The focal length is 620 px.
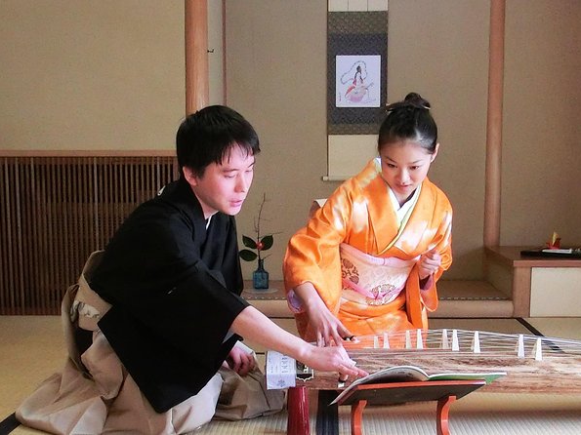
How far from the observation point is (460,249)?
15.6ft

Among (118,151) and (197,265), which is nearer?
(197,265)

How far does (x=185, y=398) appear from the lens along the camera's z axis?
1.84 metres

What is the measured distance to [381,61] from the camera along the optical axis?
4.61 metres

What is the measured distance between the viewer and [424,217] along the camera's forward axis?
2393mm

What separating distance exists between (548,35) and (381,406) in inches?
140

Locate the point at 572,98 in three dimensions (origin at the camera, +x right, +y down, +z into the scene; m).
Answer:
(2.11, -0.89, 4.62)

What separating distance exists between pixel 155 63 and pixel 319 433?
2.60m

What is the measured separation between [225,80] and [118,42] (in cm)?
107

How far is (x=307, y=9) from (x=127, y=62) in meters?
1.52

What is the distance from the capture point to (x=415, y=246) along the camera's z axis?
2.40 metres

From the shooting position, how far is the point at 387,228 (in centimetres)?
236

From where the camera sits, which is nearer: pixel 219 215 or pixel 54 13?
pixel 219 215

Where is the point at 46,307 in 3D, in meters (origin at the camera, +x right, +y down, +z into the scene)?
(-1.50, 0.55, 3.81)

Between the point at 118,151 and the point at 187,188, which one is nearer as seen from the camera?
the point at 187,188

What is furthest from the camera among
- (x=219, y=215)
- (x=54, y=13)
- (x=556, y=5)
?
(x=556, y=5)

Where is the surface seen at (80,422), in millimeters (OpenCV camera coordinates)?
(-632, 619, 1868)

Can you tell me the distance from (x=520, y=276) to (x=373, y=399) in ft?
7.87

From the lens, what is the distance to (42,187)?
376 cm

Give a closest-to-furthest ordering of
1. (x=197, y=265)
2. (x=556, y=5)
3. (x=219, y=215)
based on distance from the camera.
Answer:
(x=197, y=265) < (x=219, y=215) < (x=556, y=5)

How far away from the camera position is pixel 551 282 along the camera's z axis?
3.81 meters

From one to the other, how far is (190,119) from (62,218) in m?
2.22

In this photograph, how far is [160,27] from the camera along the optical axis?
3.75 meters
